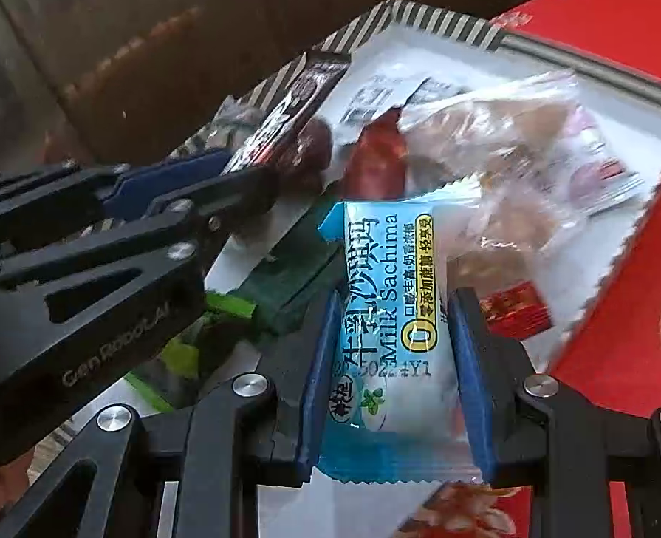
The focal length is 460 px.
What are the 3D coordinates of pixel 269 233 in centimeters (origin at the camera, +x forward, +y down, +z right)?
(23.8, -1.8, -3.2)

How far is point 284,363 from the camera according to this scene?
0.307ft

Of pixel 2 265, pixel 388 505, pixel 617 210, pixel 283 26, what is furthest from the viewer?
pixel 283 26

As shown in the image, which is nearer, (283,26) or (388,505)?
(388,505)

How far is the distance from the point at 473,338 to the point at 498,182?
8.0 centimetres

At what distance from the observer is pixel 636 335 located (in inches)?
6.06

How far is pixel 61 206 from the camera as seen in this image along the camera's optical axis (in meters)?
0.14

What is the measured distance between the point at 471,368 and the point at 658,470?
1.69 inches

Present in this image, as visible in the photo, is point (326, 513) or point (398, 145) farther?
point (398, 145)

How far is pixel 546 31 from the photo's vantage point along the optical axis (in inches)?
10.76

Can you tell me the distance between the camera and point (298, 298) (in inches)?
8.07

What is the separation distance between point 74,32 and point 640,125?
0.45m

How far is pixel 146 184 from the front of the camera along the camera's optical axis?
0.16 meters

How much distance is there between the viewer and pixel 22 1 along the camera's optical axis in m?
0.28

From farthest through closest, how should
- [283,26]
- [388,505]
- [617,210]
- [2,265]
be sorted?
[283,26], [617,210], [388,505], [2,265]

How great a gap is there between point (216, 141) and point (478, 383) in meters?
0.20

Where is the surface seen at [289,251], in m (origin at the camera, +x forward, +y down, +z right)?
(0.223, -0.008, -0.020)

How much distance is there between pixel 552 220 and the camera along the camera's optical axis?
13.6 centimetres

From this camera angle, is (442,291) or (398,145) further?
(398,145)

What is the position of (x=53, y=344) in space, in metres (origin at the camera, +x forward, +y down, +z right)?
(0.078, 0.017, -0.055)

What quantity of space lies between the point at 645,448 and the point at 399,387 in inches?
2.19

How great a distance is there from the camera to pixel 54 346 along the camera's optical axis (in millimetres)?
78

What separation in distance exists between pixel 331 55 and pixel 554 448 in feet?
0.59
